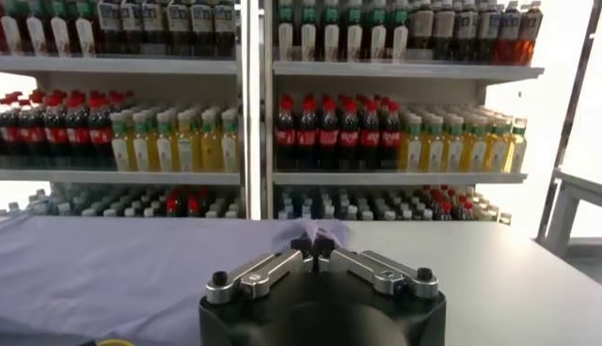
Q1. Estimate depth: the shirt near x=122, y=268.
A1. 39 cm

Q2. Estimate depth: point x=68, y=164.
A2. 104 cm

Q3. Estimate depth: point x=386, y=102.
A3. 114 cm

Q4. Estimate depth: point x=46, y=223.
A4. 50 cm

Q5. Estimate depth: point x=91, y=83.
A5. 131 cm

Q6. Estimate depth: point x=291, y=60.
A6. 100 cm

